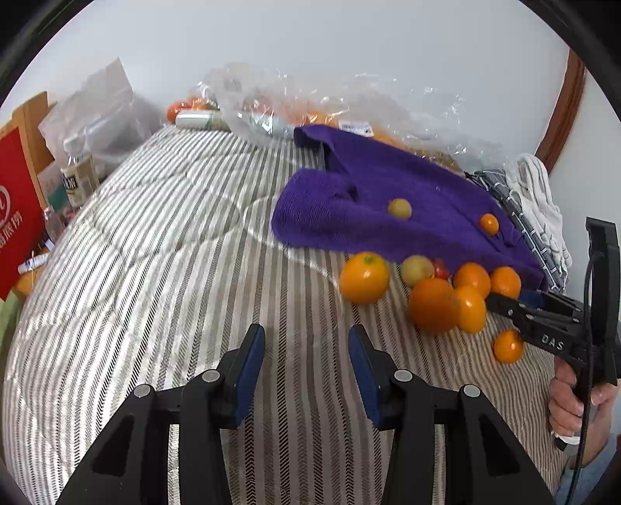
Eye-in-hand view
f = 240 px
Need depth of the point at (x=252, y=219) from the camera. Tell me briefly.
Answer:
About 18.6 cm.
Who's closer to the camera, the point at (x=184, y=307) or the point at (x=163, y=177)? Answer in a sentence.
Answer:
The point at (x=184, y=307) is nearer the lens.
Camera-to-point at (x=334, y=264) range? Tell me briefly.
Answer:
Roughly 17.4 cm.
please estimate depth for the point at (x=436, y=121)
Answer in a sentence.
Answer:
The point at (x=436, y=121) sits about 34.8 cm away.
Estimate depth: the point at (x=376, y=222). Tell me briefly.
Answer:
Maybe 16.3 cm.
what is distance of the point at (x=412, y=377) to the camera
Tell me briefly.
Answer:
Around 7.2 cm.
